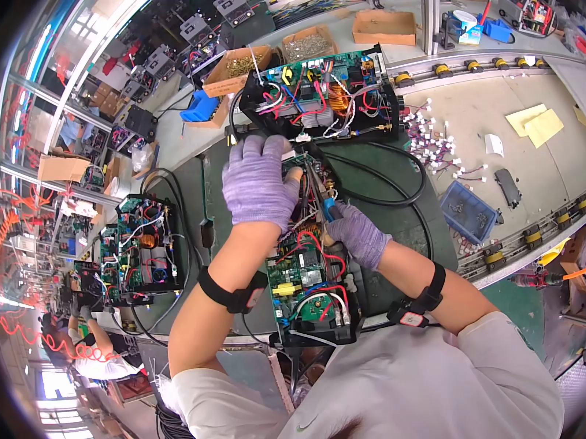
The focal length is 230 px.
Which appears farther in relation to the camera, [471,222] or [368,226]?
[471,222]

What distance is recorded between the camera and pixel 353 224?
28.4 cm

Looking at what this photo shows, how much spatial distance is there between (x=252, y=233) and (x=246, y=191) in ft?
0.163

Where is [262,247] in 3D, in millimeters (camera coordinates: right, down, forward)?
(-37, 33, 265)

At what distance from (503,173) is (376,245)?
0.519 m

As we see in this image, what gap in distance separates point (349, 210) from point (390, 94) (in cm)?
21.6

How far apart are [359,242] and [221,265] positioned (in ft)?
0.580

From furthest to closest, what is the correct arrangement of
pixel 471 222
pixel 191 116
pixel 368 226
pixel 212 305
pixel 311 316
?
pixel 191 116 > pixel 471 222 > pixel 311 316 > pixel 368 226 > pixel 212 305

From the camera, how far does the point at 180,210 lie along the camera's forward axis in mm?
704

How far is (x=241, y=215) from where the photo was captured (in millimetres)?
264

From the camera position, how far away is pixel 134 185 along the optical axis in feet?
3.260

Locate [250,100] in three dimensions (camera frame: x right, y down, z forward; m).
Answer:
(-0.094, -0.247, 0.417)

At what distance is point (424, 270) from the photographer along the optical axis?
27.4cm

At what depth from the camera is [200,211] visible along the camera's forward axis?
0.674m

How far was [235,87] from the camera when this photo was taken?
0.582m

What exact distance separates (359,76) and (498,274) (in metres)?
0.526

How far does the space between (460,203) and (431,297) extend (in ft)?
1.071

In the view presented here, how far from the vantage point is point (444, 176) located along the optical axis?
48.6 cm

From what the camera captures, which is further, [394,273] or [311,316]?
[311,316]

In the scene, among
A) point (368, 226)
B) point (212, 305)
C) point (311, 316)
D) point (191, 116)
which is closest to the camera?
point (212, 305)

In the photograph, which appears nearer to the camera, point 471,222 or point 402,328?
point 402,328

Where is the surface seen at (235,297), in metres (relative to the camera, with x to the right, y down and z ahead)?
(-0.076, 0.100, 0.271)

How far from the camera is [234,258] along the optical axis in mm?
259
